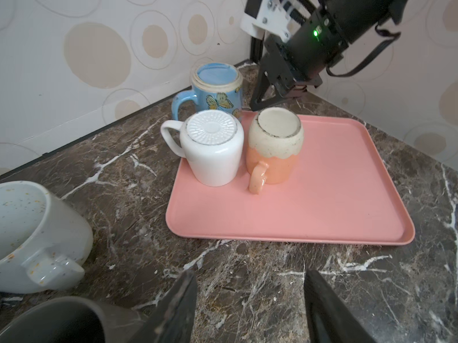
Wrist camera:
<question>Which way would you flick the white mug @ <213, 148>, right or left from the camera's view, to shrink its gap to the dark mug @ <52, 321>? Answer in JSON.</question>
<answer>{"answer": "left"}</answer>
<question>Suppose a hand presses on the camera-view left side of the white mug @ <213, 148> and shoves it sideways; will the white mug @ <213, 148> go toward the gripper or away from the gripper? Answer in JSON.</question>
<answer>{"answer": "toward the gripper"}</answer>
<question>If this image were spun half a turn, would the gripper appear left of the dark mug @ <52, 321>? Answer in JSON.</question>
<answer>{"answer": "yes"}</answer>
<question>If the wrist turned the camera toward the pink tray @ <320, 207>, would it be turning right or left? Answer in JSON.</question>
<answer>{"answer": "right"}</answer>
<question>Working up from the photo's lower edge, would the white mug @ <213, 148> be met sooner than the blue butterfly mug @ <216, 86>? Answer in JSON.</question>
<answer>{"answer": "yes"}</answer>
